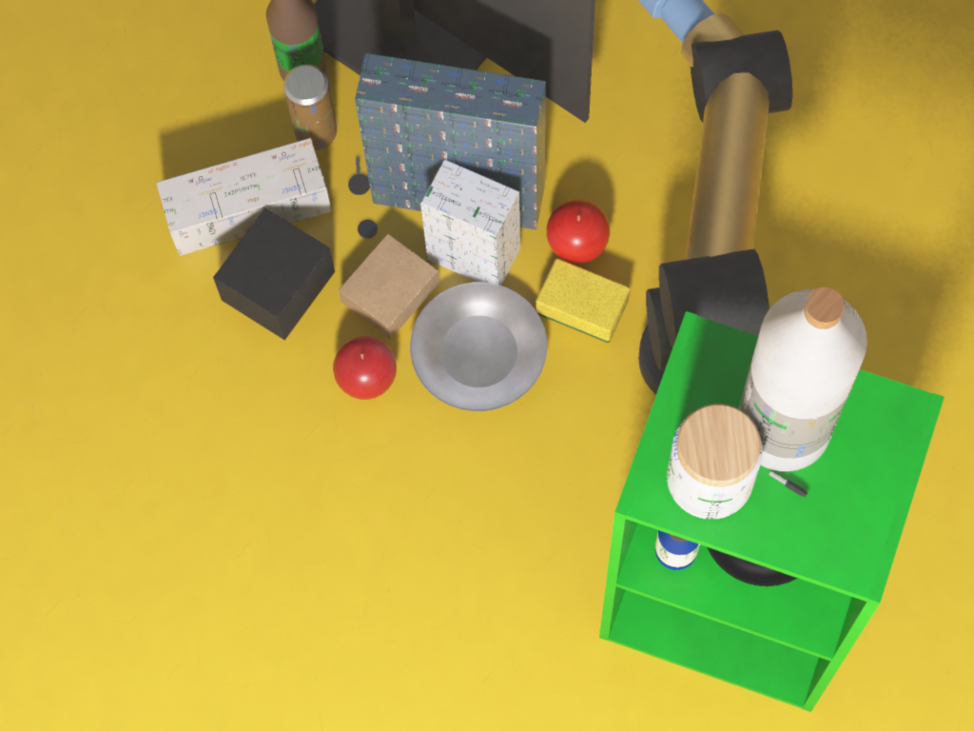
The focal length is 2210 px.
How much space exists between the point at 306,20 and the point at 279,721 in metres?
0.821

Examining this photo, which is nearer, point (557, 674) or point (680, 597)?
point (680, 597)

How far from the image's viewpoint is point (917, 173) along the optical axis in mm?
2699

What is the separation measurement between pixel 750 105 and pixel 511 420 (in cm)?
46.4

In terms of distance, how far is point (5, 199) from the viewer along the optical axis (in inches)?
106.84

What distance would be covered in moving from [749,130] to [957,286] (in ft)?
1.227

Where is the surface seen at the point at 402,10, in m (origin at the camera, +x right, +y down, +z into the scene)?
(-0.102, -0.427, 2.660)

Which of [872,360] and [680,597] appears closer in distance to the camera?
[680,597]

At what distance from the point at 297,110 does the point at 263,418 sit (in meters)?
0.368

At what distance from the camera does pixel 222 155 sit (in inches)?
107.37

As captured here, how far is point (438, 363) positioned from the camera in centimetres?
262.4

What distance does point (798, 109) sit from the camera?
2.731m

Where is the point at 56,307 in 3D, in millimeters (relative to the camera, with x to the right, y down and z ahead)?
(-520, -70, 2664)

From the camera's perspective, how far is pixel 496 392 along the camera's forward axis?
8.549 feet

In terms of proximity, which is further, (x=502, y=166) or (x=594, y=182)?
(x=594, y=182)

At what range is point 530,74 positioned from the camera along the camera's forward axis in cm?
262.6

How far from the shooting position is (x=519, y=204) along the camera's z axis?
2.620m
